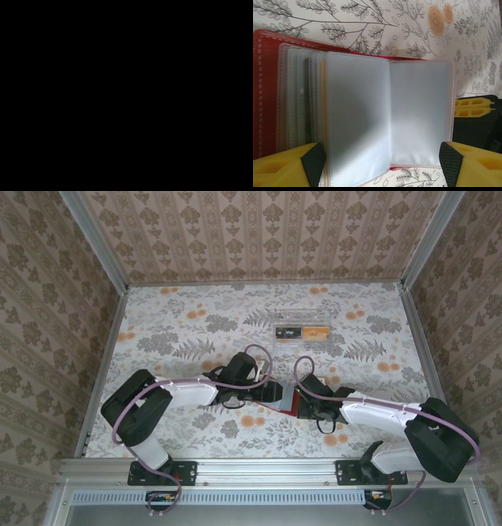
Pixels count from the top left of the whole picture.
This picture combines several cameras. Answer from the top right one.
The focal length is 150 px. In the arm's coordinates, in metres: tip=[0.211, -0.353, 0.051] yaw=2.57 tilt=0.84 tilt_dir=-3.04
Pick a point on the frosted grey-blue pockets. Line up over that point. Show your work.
Frosted grey-blue pockets: at (389, 113)
Where the gripper would land: (363, 142)
Gap right in the image ≈ 0.026 m
Gap up in the image ≈ 0.019 m
Image right, in the arm's axes = (cos(yaw), sin(yaw)) = (cos(2.57), sin(2.57)) = (-0.841, 0.541)
Image up, in the arm's axes = (-sin(yaw), cos(yaw)) = (-0.541, -0.841)
Move = gap right × image right + gap up × image up = 0.026 × (-0.841, 0.541) + 0.019 × (-0.541, -0.841) = (-0.032, -0.002) m
Goal = tip + move = (0.211, -0.353) + (-0.032, -0.002) = (0.179, -0.355) m
Length of the move = √((-0.032)² + (-0.002)²) = 0.032 m
Lined up already (within 0.02 m)? 0.032 ≥ 0.02, so no
